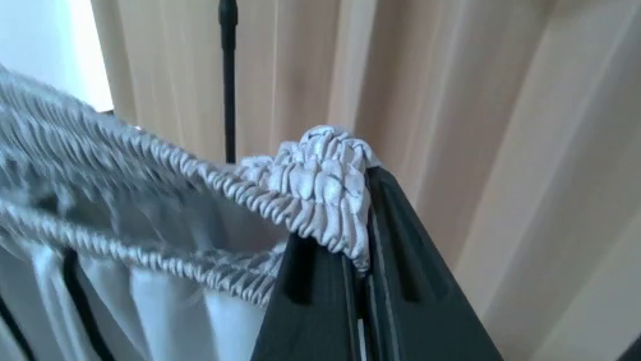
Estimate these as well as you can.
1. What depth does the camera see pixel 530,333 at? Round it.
Looks like 69 cm.
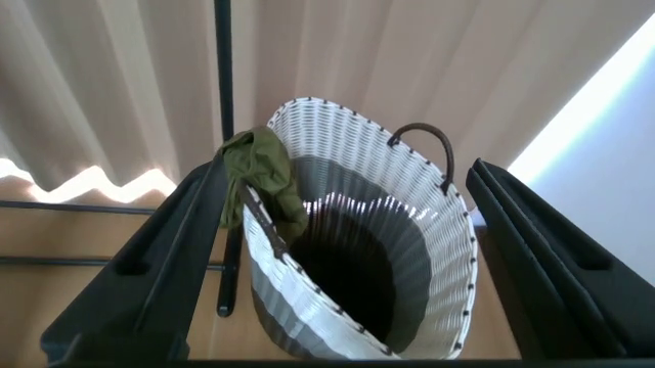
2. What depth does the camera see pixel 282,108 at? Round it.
Looks like 66 cm.
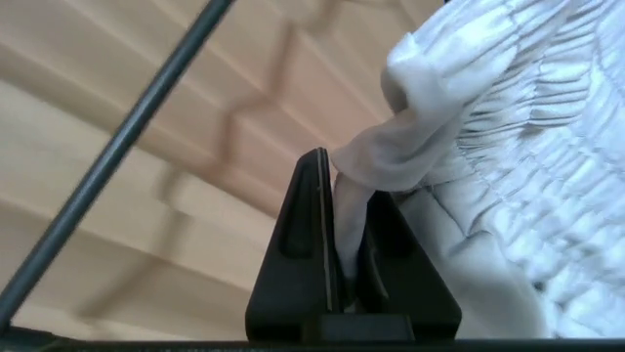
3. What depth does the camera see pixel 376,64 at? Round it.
Looks like 75 cm.
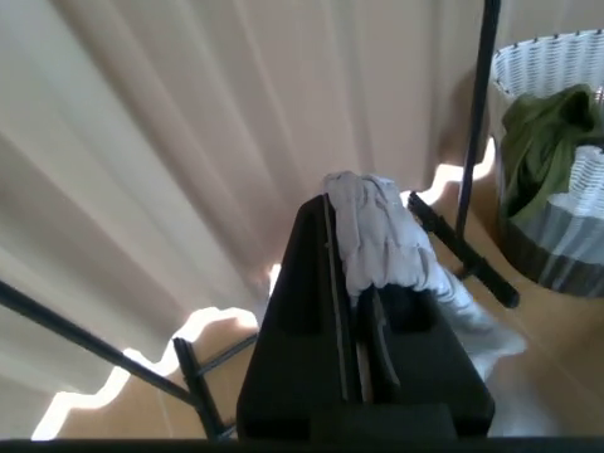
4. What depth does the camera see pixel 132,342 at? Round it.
Looks like 95 cm.
